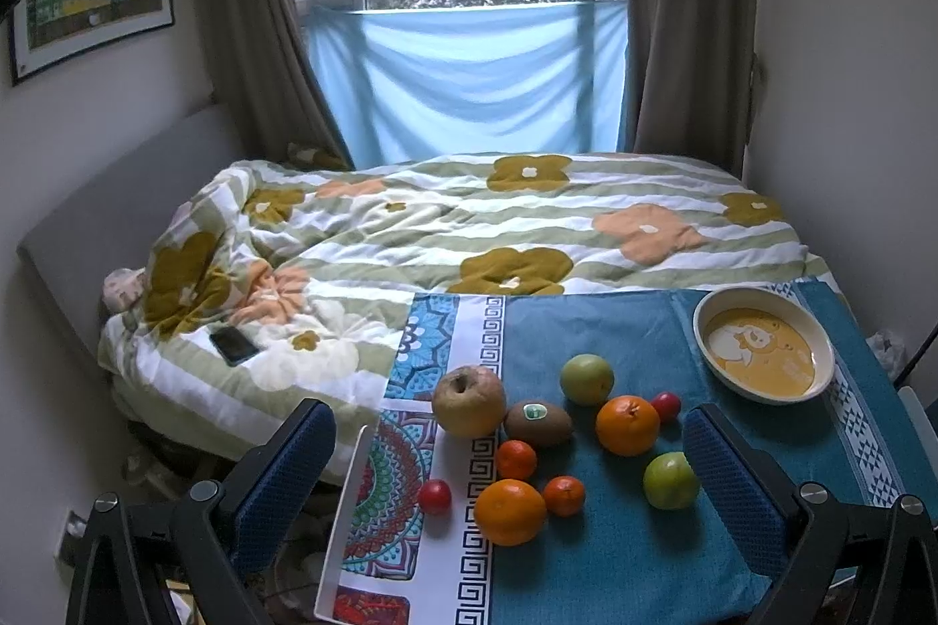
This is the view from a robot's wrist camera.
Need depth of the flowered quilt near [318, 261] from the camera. The flowered quilt near [318, 261] sits about 39.5 in away.
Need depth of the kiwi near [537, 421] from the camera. The kiwi near [537, 421] sits about 14.4 in away.
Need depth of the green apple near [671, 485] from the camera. The green apple near [671, 485] sits about 11.6 in away.
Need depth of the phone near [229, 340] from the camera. The phone near [229, 340] sits about 30.0 in away.
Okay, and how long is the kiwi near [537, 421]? 2.5 in or so.
